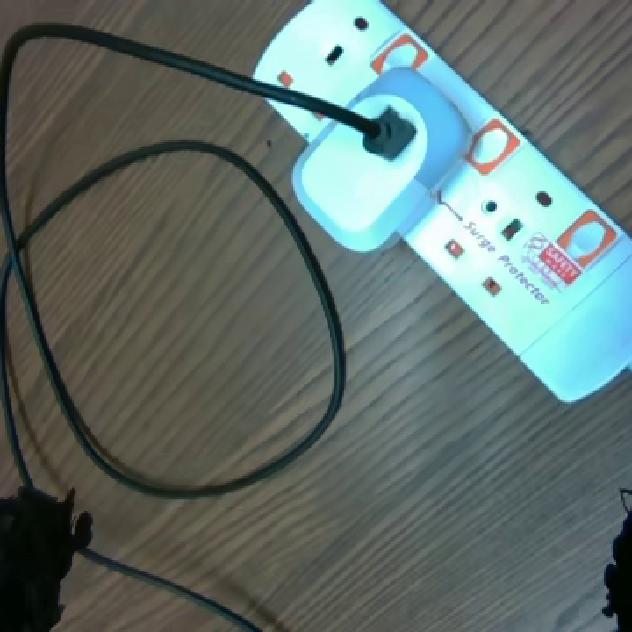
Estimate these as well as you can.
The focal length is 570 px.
Query: Before grasping the socket at 552,297, does the gripper need to go left? (yes/no)
Result: no
Query: What's the approach-axis offset to the socket at 552,297 from the fingertips, in cm? Round it.
Result: 14
